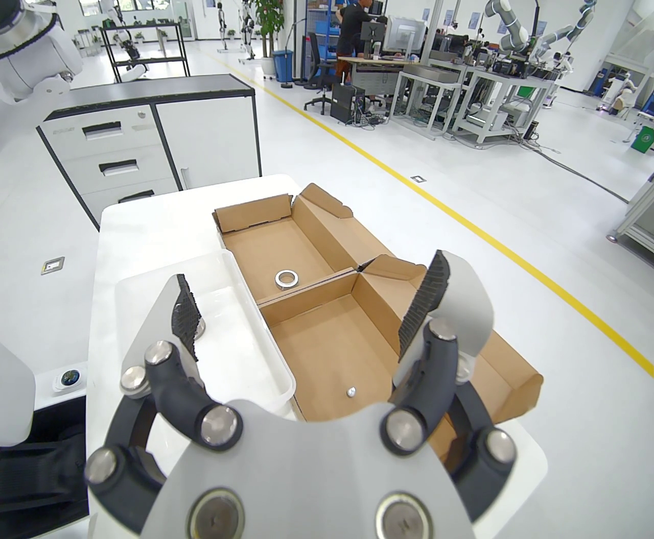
From where this photo was taken, how far away is the point at [509, 272]?

About 1570 mm

Give me the depth of the point at [545, 302].

About 1410 mm

Is the point at [126, 173] at less than 2000 mm from the camera? Reply YES or NO.

YES

depth from camera for the point at [189, 33]

About 5058 mm

Find the distance between the tray @ [239, 353] and the camera.

About 435 mm

Based on this photo, what's the distance between the point at [509, 272] and the tray @ [239, 353]?

About 1823 mm

